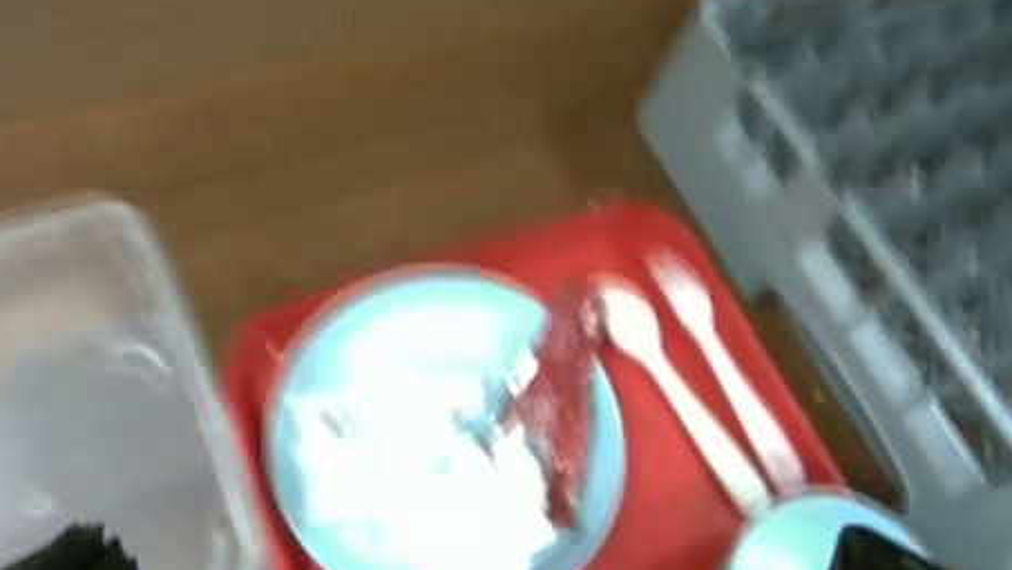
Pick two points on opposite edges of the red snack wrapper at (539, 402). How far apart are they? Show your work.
Real span ≈ 4.2 cm
Edge pixels: (512, 400), (589, 407)
Span in the image = √((589 − 512)² + (407 − 400)²) = 77 px
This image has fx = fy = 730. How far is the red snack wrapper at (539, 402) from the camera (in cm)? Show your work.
Distance = focal length × real span ÷ span in the image = 730 × 4.2 ÷ 77 = 39.8 cm
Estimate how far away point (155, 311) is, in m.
0.391
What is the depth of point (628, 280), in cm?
45.7
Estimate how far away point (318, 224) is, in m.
0.448
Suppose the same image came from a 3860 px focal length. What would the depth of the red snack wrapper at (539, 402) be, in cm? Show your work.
Distance = focal length × real span ÷ span in the image = 3860 × 4.2 ÷ 77 = 210.5 cm
